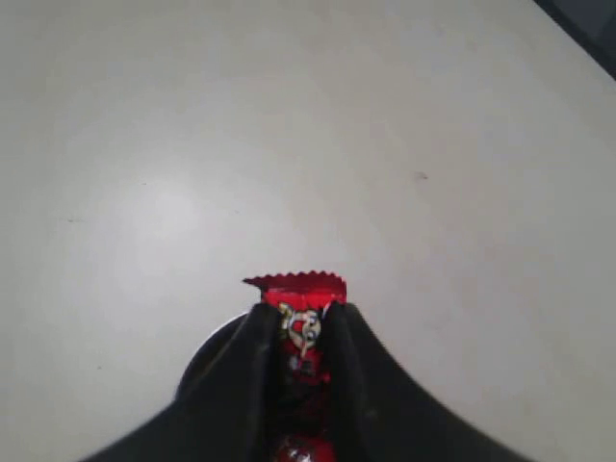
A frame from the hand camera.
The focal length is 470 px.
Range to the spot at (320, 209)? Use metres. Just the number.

0.279

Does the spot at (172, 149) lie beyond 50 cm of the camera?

no

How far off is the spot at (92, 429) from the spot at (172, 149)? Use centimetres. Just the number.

16.3

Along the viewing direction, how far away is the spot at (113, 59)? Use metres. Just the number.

0.349

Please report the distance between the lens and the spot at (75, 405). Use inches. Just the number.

8.0

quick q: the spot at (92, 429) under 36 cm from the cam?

yes

